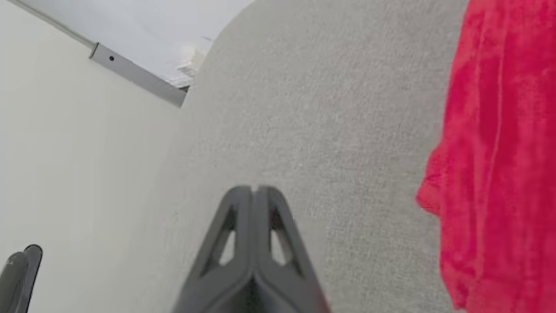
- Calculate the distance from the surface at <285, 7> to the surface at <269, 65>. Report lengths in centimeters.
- My estimate is 7.7 cm.
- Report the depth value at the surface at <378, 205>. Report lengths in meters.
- Roughly 0.250 m.
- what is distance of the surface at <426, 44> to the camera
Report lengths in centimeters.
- Looks like 27.6 cm.
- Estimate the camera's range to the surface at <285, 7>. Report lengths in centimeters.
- I'd estimate 47.6 cm.
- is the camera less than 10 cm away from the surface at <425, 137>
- no
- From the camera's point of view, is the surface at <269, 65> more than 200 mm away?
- yes
